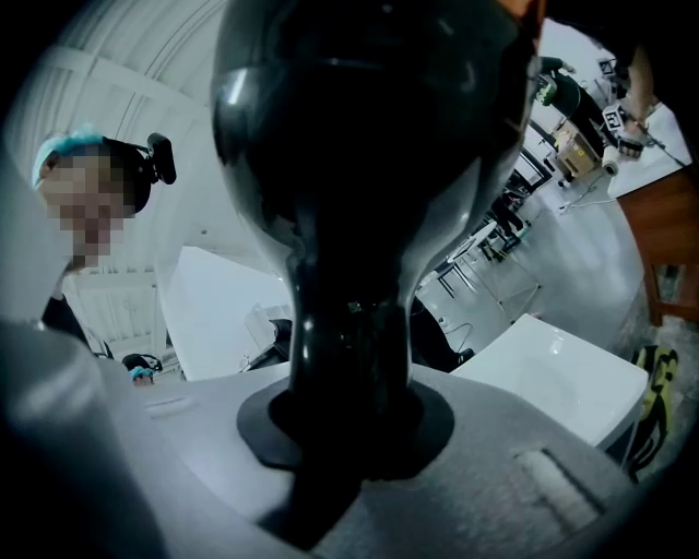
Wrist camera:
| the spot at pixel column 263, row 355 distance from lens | 110.9 centimetres |
